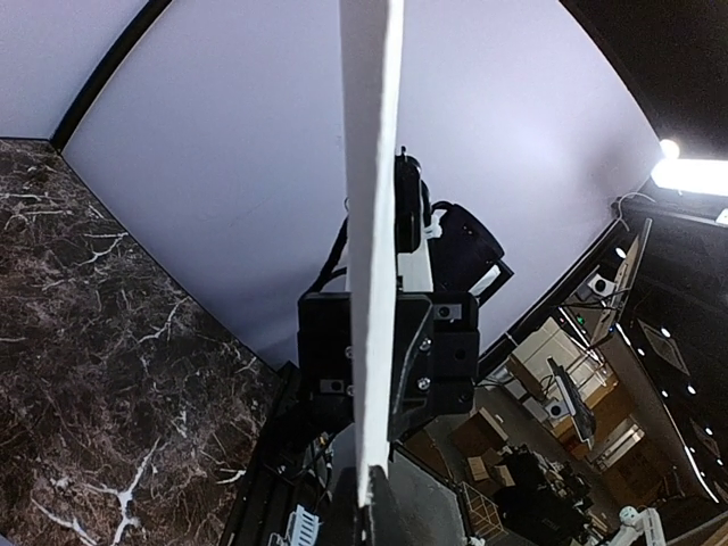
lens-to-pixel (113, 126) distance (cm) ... 68.6
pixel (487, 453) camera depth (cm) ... 318.0
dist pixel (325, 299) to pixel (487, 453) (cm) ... 360.2
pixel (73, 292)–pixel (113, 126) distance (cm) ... 44.2
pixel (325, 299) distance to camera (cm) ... 20.8
